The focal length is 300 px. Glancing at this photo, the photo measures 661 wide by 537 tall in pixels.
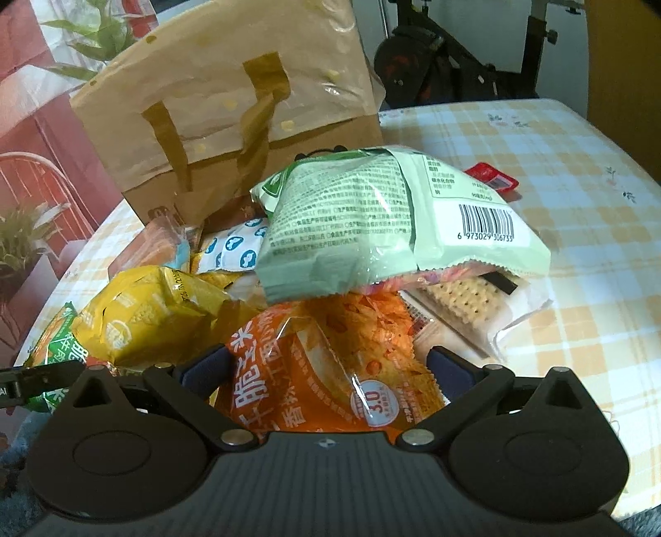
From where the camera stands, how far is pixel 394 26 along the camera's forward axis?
1.24 metres

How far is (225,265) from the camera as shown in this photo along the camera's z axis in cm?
23.7

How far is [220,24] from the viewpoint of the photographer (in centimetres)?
16.0

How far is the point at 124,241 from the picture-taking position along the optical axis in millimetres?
413

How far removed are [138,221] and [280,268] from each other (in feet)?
1.53

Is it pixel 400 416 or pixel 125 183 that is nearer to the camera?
pixel 400 416

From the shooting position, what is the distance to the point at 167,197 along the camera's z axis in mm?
297

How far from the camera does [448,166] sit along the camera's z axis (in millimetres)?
140

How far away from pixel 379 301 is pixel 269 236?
2.81 inches

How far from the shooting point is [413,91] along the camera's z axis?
1188 mm

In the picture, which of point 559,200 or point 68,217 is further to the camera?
point 68,217

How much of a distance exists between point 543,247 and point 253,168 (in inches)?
8.91

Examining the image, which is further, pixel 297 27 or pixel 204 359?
pixel 297 27

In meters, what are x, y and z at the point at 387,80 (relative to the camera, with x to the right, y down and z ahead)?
(0.297, -0.943, 1.281)

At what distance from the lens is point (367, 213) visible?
115mm

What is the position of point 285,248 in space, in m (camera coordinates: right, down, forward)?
(-0.014, -0.008, 0.103)

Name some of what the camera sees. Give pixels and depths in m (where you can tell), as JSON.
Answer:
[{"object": "small red sachet", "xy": [491, 179]}, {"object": "paper bag", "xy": [231, 120], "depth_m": 0.226}, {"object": "pale green bag", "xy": [380, 223], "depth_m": 0.115}, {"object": "orange chip bag", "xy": [322, 355], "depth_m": 0.125}, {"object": "cracker pack", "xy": [467, 301], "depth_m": 0.164}]

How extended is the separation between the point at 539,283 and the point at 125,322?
24.9cm
